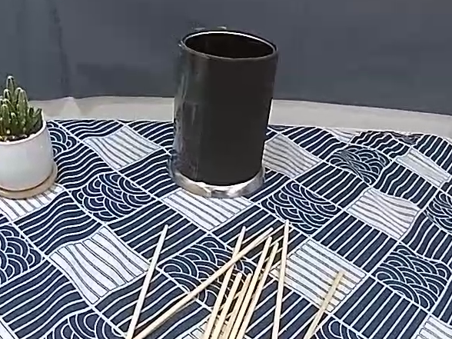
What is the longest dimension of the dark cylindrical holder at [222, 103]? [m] Around 0.190 meters, longest side.
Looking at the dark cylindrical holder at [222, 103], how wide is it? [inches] About 3.9 inches.
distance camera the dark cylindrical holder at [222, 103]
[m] It's 0.461 meters away.
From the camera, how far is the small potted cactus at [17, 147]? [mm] Roughly 459 millimeters from the viewpoint.
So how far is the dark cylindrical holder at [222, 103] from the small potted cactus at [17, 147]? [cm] About 21.5 centimeters apart.
